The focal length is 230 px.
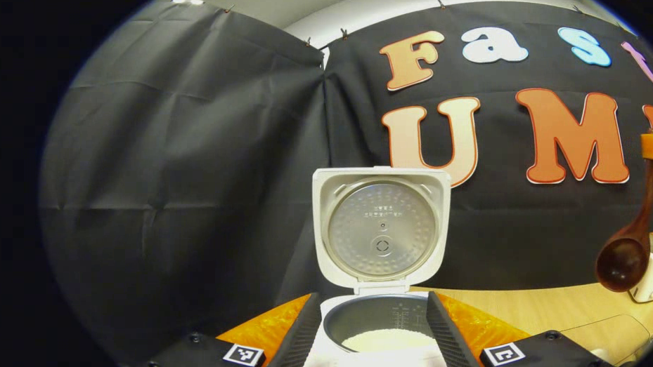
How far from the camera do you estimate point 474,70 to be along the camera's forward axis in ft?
1.824

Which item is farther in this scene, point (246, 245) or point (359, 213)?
point (246, 245)

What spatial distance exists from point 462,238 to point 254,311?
76.3 cm

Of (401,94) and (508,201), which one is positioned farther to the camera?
(401,94)

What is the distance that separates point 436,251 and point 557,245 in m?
0.443

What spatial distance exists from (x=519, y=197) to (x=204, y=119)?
3.362 ft

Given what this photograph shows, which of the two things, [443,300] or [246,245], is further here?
[246,245]

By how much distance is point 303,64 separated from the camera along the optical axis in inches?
43.91

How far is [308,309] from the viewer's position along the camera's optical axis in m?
0.121

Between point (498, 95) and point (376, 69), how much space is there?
0.571m

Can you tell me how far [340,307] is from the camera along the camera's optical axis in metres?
0.327

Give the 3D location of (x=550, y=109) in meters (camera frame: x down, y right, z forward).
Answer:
(-0.274, 0.609, 0.363)

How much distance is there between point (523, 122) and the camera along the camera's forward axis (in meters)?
0.437

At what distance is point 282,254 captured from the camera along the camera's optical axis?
78.7 centimetres

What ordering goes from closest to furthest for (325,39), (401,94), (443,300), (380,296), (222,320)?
(443,300) < (380,296) < (222,320) < (401,94) < (325,39)

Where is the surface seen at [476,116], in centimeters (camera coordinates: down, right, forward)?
(-24.9, 44.1, 54.5)

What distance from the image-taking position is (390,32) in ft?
2.846

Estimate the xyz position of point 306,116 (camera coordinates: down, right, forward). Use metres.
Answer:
(-0.360, -0.107, 1.031)

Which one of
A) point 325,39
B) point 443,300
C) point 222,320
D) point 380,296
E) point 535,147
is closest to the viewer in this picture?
point 443,300

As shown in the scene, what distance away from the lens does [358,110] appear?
957 millimetres

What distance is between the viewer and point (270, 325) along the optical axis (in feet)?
0.322

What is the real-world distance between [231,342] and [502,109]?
770 mm

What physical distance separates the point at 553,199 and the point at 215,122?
1.095 metres
